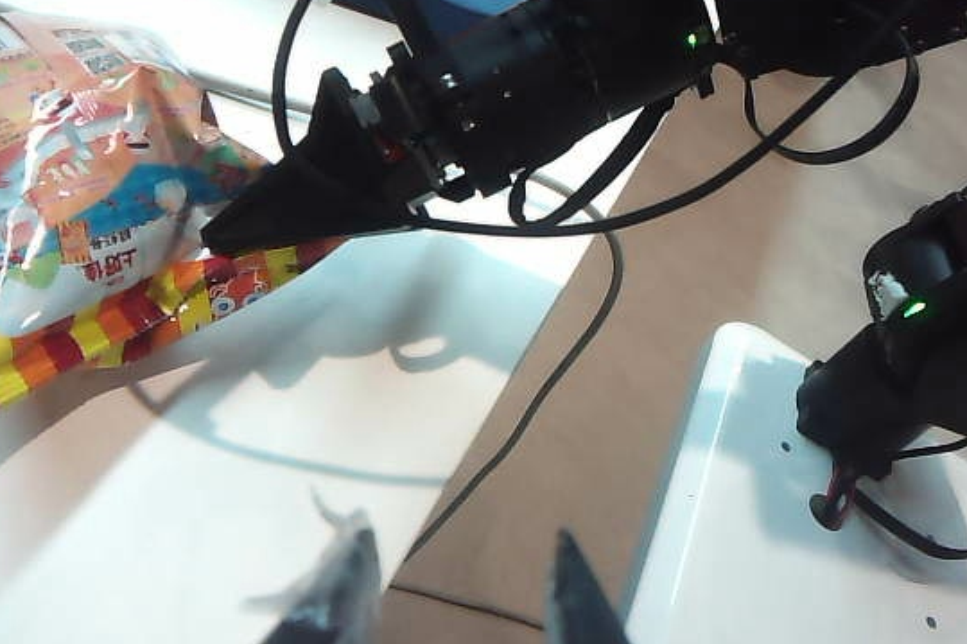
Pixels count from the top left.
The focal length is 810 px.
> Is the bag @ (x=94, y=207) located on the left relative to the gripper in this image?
yes
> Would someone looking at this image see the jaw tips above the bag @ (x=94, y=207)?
no
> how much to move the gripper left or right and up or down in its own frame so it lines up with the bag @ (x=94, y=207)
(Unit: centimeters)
13.3 centimeters left, then 3.8 centimeters down
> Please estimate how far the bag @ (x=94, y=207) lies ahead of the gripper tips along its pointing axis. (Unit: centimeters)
16.4 centimeters
